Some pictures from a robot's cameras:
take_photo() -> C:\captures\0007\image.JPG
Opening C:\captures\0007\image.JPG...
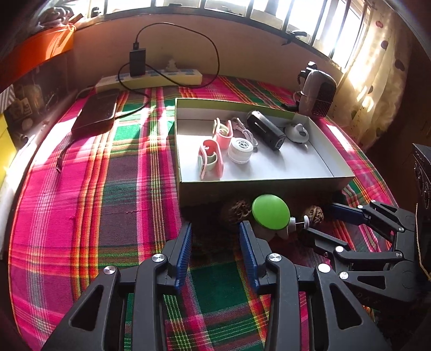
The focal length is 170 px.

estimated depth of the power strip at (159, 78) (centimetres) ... 30.3
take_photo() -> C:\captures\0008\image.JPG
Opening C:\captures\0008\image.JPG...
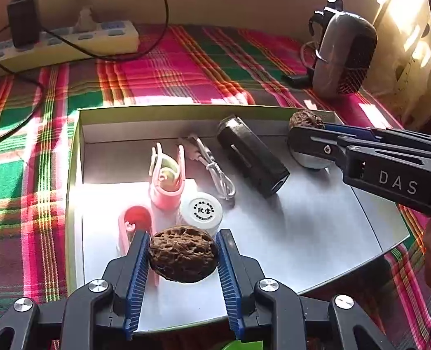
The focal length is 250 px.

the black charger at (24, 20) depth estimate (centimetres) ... 20.4
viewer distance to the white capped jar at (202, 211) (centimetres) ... 15.0
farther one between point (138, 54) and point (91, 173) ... point (138, 54)
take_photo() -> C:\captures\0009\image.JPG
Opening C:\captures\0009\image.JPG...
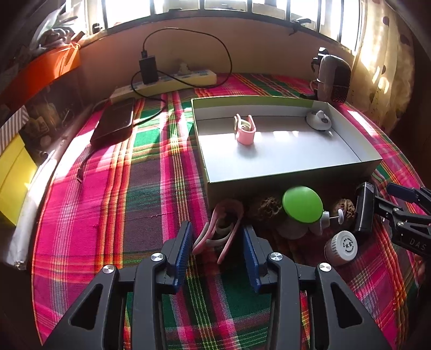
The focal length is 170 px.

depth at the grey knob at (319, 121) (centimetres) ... 21.2
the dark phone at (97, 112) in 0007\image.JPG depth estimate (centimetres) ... 20.1
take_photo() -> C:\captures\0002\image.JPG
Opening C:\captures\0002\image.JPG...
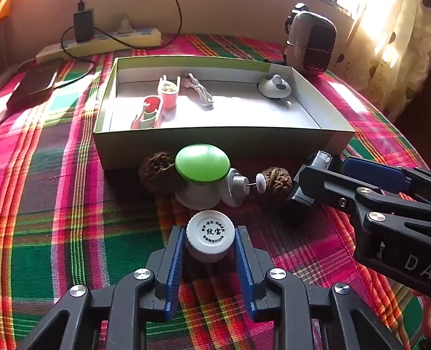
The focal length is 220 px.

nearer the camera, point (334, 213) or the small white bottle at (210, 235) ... small white bottle at (210, 235)
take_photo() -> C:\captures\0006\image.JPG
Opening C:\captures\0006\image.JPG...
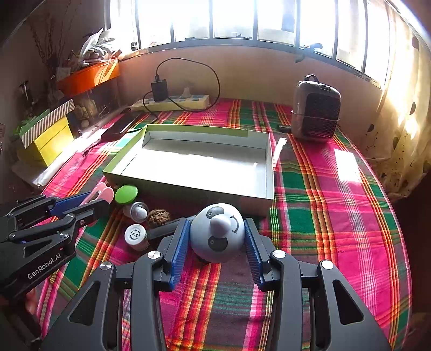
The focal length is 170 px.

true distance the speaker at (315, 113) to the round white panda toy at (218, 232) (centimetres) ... 31.4
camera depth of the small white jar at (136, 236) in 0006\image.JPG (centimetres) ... 16.1
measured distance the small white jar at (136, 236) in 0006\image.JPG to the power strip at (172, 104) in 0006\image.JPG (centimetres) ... 40.8
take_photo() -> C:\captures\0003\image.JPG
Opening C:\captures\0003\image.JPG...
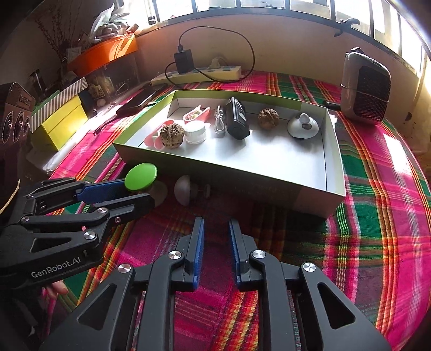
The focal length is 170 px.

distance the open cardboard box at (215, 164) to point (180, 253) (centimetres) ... 7.0
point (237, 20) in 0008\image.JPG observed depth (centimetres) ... 44.3
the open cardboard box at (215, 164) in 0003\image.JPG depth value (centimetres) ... 12.4
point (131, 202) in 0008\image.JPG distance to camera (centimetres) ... 16.2
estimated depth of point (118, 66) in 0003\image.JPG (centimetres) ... 39.1
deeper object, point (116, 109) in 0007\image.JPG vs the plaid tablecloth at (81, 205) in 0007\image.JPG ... point (116, 109) in 0007\image.JPG
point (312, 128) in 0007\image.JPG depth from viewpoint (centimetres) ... 25.5
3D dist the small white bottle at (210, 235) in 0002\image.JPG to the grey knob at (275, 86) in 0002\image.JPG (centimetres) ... 22.2
